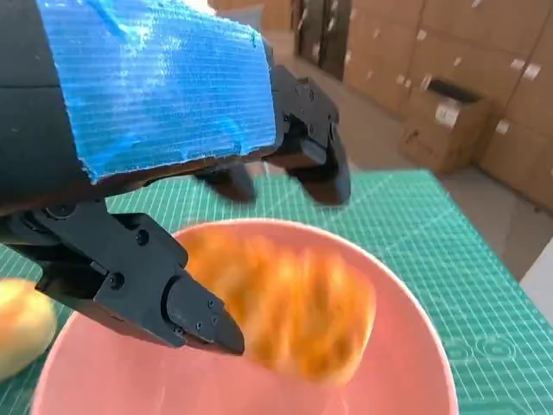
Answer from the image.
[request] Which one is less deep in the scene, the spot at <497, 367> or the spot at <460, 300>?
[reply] Going with the spot at <497, 367>.
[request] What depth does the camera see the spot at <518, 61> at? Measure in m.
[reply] Close to 1.51 m.
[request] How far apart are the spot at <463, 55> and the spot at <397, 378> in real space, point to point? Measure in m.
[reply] Looks like 2.00 m.
